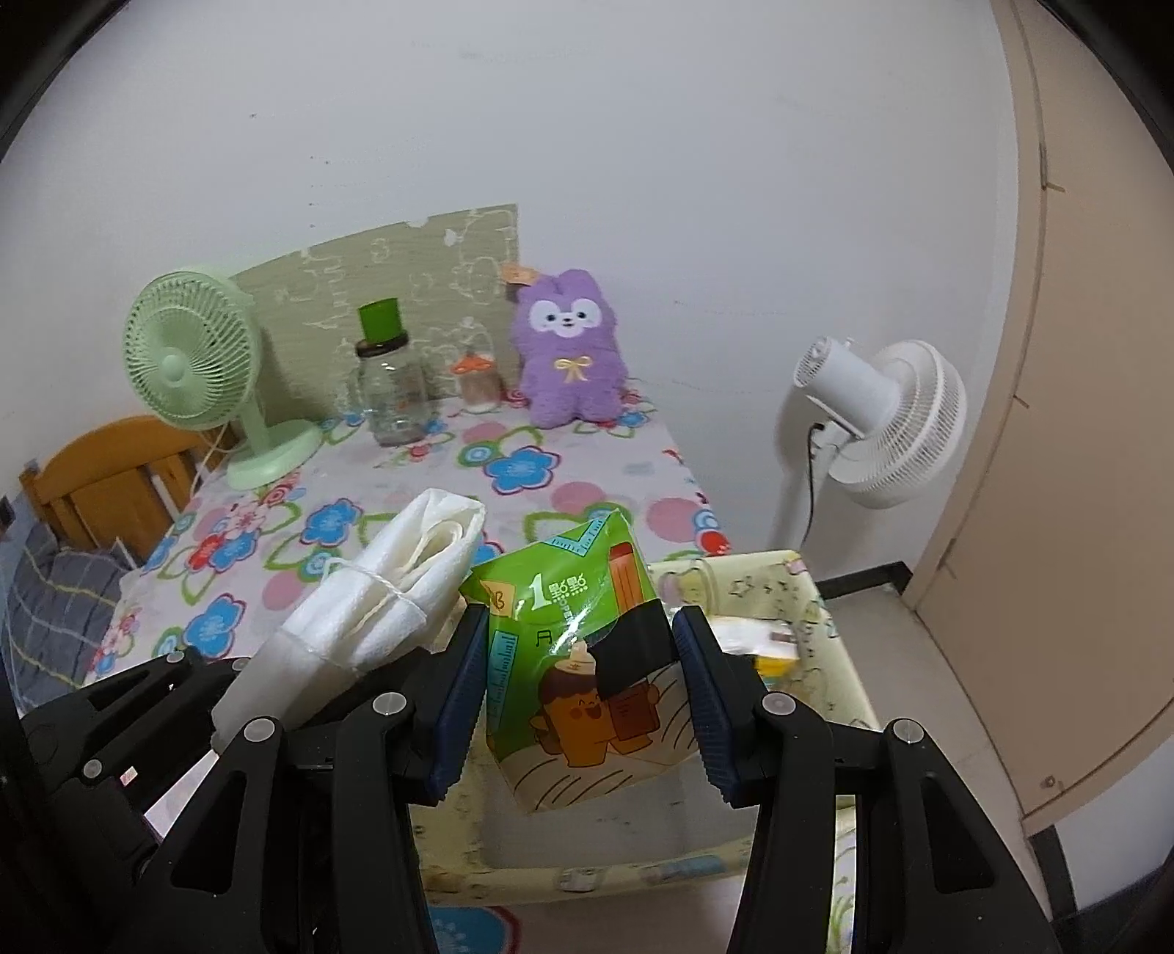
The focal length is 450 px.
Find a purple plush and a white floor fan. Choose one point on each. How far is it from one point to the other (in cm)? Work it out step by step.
Purple plush: pixel (564, 326), depth ≈ 53.8 cm
White floor fan: pixel (890, 435), depth ≈ 54.2 cm
Offset in the image plane ≈ 48.5 cm
Depth offset = 54.2 - 53.8 = 0.4 cm
Distance = √(offset in the image plane² + depth offset²) = √(48.5² + 0.4²) = 48.5 cm
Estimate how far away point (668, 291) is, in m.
0.622
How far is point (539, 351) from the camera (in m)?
0.544
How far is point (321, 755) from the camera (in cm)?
6.4
